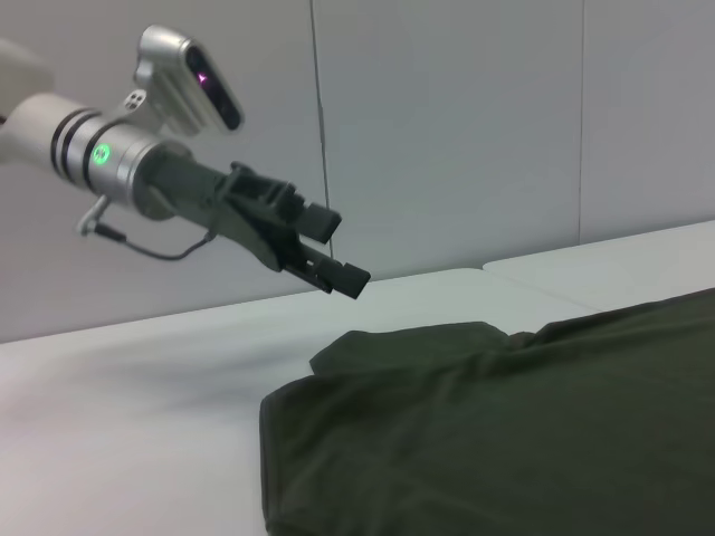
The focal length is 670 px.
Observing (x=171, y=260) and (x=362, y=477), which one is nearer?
(x=362, y=477)

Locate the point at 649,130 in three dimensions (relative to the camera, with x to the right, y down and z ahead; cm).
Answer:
(42.5, -20.9, 101.6)

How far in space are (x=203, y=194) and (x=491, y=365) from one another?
26.1cm

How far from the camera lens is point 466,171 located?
36.33 inches

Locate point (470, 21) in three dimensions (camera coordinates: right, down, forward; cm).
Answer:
(13.7, -32.0, 87.6)

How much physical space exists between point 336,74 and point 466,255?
0.308m

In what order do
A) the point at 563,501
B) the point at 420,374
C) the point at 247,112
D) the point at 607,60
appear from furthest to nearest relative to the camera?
the point at 607,60
the point at 247,112
the point at 420,374
the point at 563,501

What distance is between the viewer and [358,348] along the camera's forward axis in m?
0.635

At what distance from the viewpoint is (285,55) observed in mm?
801

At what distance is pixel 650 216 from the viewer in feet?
3.466

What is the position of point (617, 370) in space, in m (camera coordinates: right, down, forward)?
(0.203, 0.080, 0.548)

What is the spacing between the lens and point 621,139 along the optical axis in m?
1.002

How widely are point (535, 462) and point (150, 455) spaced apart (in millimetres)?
263

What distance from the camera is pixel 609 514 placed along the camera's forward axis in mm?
358

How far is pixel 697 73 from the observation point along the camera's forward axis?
1022mm

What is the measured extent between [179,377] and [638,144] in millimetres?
756

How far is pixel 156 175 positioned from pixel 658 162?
80.8cm

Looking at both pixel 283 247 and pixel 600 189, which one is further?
pixel 600 189

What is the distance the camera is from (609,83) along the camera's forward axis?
97.3 centimetres

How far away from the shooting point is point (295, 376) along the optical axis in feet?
1.963

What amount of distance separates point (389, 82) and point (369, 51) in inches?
1.75

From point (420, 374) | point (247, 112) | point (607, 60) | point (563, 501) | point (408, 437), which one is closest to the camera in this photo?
point (563, 501)

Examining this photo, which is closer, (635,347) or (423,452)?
(423,452)
